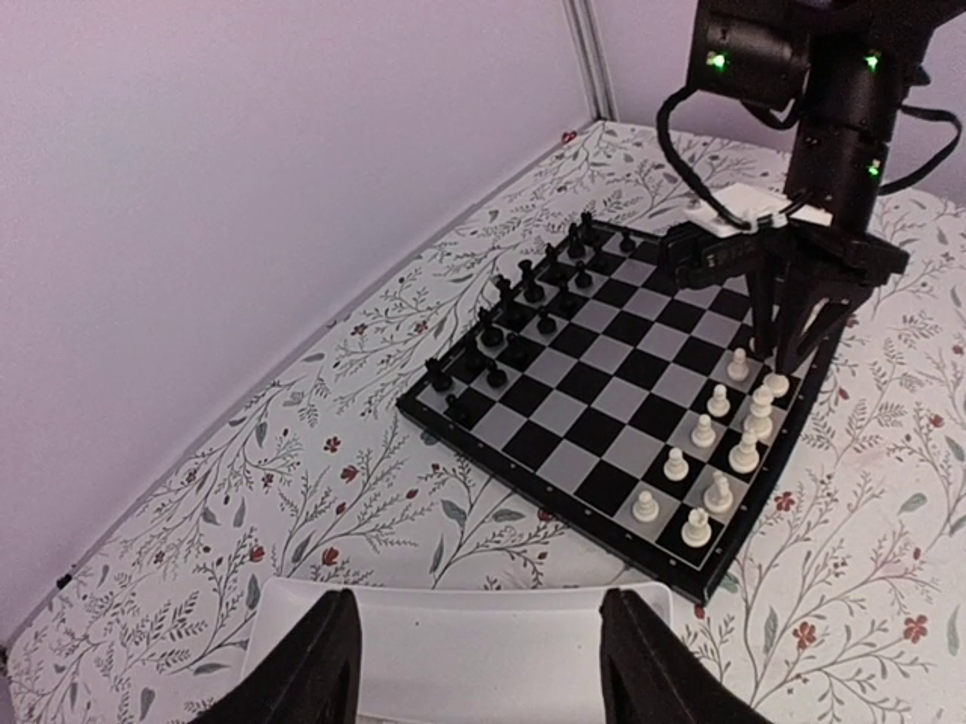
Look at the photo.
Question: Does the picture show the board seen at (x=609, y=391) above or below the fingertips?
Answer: In the picture, the board seen at (x=609, y=391) is above the fingertips.

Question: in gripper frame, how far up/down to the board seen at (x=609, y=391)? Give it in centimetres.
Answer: Move 9.3 cm down.

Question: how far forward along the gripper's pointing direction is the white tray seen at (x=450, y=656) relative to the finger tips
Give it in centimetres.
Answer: Roughly 11.0 cm.

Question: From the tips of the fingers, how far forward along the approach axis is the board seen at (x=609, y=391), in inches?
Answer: Close to 10.0 in.

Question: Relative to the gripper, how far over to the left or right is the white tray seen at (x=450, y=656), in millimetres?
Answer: Just about 18 mm left.

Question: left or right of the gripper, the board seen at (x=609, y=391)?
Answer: I'd say right.

